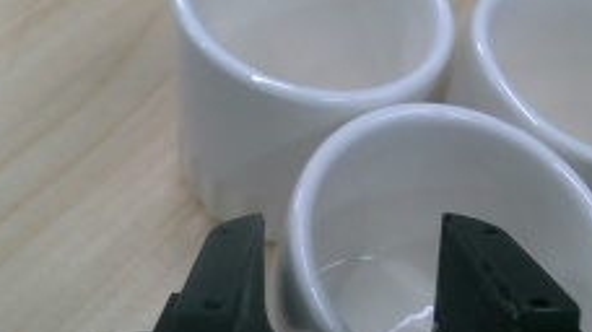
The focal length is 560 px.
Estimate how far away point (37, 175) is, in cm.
16.7
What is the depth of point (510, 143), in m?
0.115
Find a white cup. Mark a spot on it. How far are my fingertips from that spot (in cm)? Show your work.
Where the fingertips would meet: pixel (347, 262), depth ~ 11.4 cm
White cup: pixel (312, 9), depth ~ 15.2 cm
Ahead = object depth - fingertip depth = 15.2 - 11.4 = 3.8 cm
Right of the fingertips ~ -0.6 cm
Down from the fingertips ~ -6.6 cm
Distance = sqrt(ahead**2 + right**2 + down**2) = sqrt(3.8**2 + (-0.6)**2 + (-6.6)**2) = 7.6 cm
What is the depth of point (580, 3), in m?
0.149
